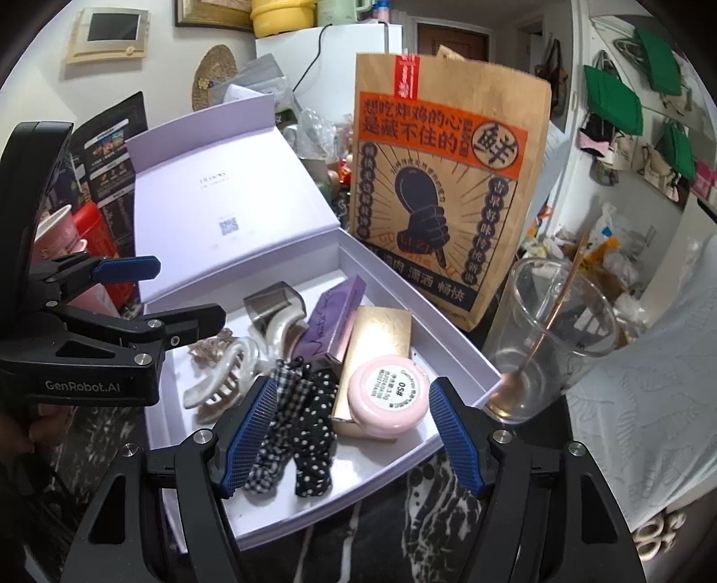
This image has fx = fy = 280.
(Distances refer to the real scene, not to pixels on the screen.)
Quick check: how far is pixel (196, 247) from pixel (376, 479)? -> around 25.9 cm
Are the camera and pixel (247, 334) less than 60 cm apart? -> yep
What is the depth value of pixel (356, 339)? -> around 20.4 cm
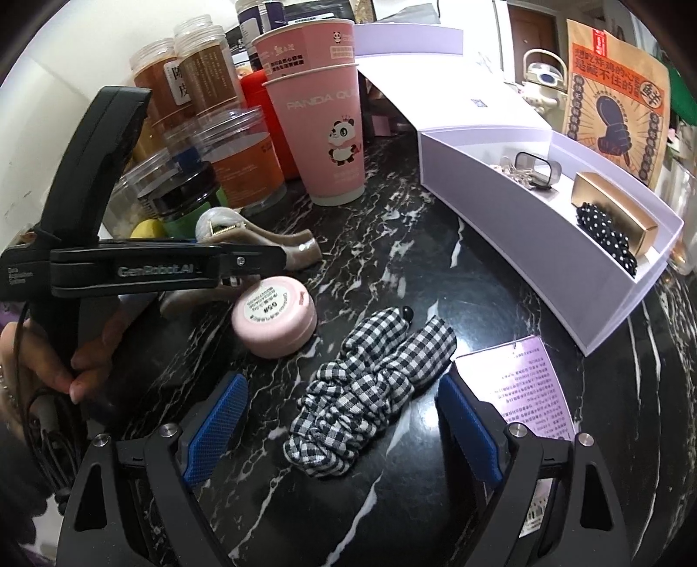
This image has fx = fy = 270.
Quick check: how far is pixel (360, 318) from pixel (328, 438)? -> around 8.0 cm
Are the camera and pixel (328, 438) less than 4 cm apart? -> nope
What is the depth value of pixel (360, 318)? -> around 15.9 cm
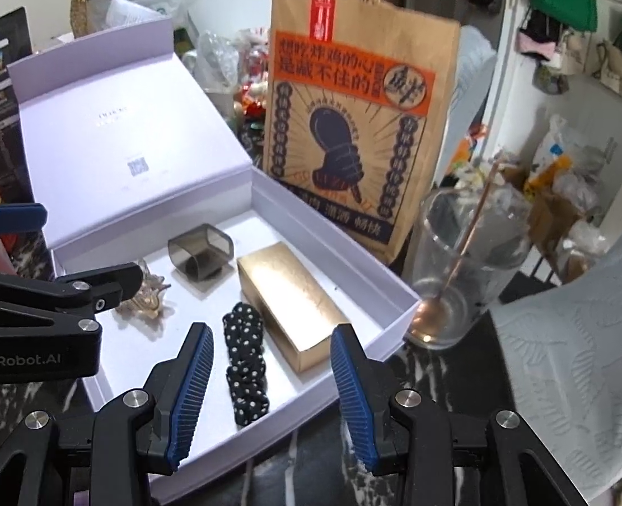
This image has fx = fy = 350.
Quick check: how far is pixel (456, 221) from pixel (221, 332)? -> around 21.1 cm
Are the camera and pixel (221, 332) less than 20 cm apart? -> nope
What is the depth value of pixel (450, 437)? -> around 6.7 cm
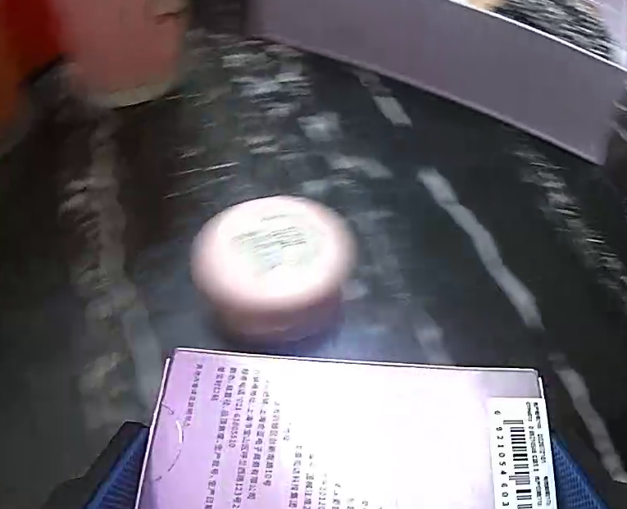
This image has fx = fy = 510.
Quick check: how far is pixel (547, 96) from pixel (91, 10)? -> around 22.7 cm
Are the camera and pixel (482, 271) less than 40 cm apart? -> yep
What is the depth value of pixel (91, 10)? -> around 19.6 cm
